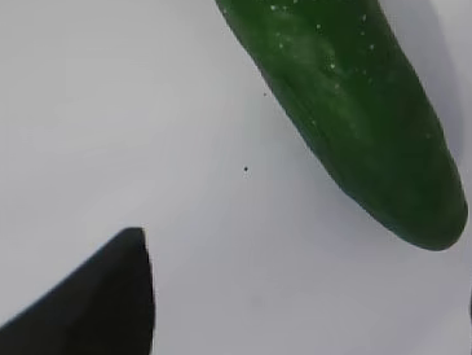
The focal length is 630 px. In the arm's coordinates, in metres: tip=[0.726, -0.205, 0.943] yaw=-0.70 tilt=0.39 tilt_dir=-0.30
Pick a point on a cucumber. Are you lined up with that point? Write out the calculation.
Cucumber: pixel (321, 43)
Going straight down, the gripper lands at: (169, 99)
Gap right in the image ≈ 0.041 m
Gap up in the image ≈ 0.029 m
Image right, in the arm's axes = (cos(yaw), sin(yaw)) = (cos(-0.70), sin(-0.70)) = (0.765, -0.644)
Image up, in the arm's axes = (-sin(yaw), cos(yaw)) = (0.644, 0.765)
Move = gap right * image right + gap up * image up = 0.041 * (0.765, -0.644) + 0.029 * (0.644, 0.765) = (0.050, -0.004) m
Target = tip + move = (0.726, -0.205) + (0.050, -0.004) = (0.776, -0.209) m
Length of the move = sqrt(0.050^2 + (-0.004)^2) = 0.050 m
Lined up (within 0.02 m)? 0.050 >= 0.02, so no
